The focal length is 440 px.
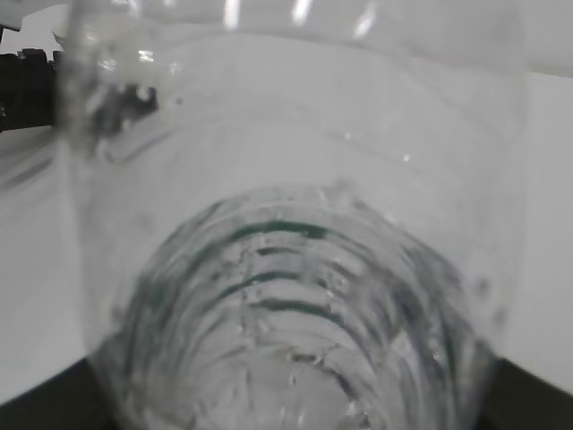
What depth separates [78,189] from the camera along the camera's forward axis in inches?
13.56

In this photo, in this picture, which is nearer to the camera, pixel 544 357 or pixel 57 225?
pixel 544 357

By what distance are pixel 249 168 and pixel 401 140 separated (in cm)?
12.4

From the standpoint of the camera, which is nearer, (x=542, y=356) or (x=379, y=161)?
(x=542, y=356)

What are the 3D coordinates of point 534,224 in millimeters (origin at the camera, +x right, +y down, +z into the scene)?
(154, 16, 278)

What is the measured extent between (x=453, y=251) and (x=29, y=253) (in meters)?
0.29

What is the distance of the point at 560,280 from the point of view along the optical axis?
0.24 metres

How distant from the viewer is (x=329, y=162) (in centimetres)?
33.8

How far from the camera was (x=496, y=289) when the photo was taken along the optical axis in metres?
0.24

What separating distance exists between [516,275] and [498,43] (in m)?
0.28

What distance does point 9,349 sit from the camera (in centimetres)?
25.3

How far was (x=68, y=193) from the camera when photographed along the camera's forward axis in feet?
1.18

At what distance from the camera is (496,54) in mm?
436

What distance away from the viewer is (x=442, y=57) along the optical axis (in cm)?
44.1

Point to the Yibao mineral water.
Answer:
[287,225]

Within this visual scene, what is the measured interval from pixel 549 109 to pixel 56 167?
1.406 feet

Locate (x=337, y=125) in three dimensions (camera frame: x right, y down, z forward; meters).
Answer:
(0.042, -0.062, 0.373)

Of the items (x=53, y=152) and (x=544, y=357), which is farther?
(x=53, y=152)
